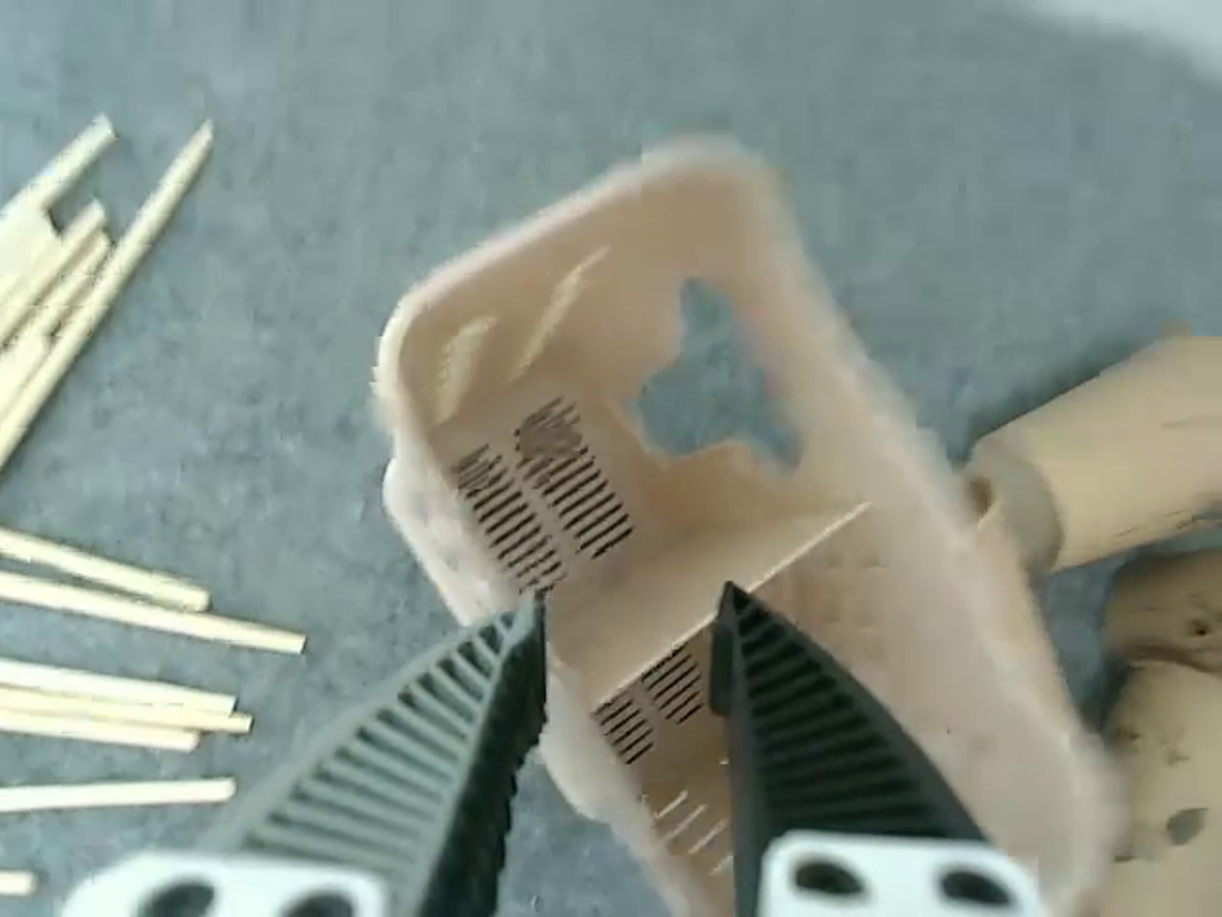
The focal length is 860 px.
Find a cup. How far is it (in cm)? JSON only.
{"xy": [1106, 461], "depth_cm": 30.8}
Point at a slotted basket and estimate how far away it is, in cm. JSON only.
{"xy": [629, 383], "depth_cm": 31.1}
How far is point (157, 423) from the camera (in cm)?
26.6
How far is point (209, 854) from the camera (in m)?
0.077
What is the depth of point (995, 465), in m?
0.311
